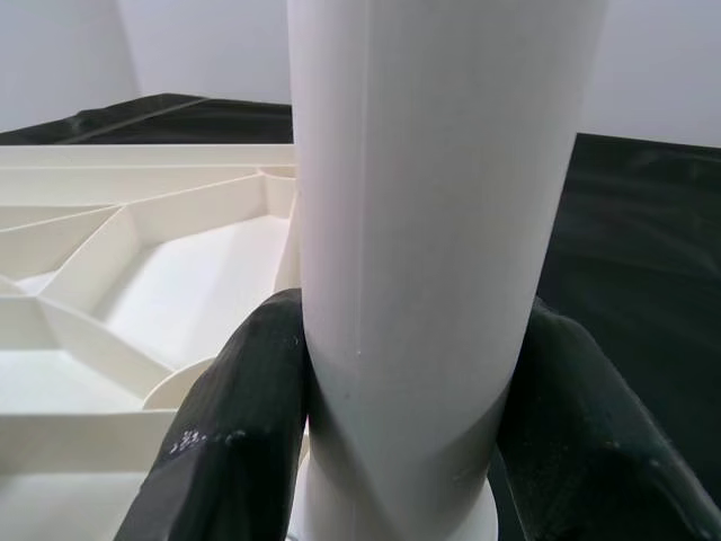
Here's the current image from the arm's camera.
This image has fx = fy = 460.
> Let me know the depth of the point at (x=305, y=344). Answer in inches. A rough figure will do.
Around 3 in.
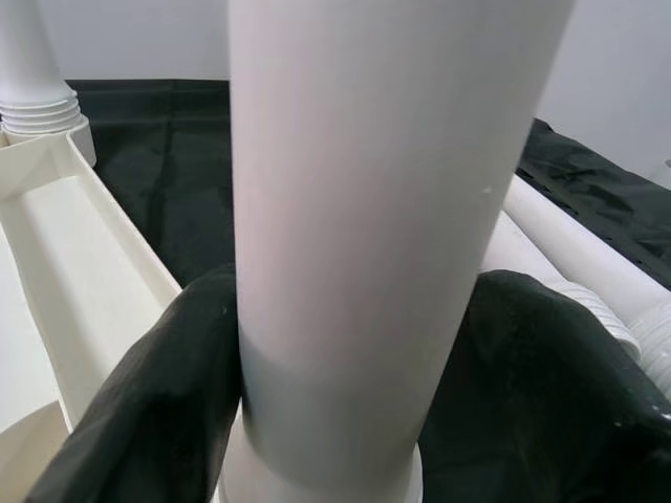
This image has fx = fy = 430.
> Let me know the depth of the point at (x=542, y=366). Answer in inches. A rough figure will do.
Around 3 in.
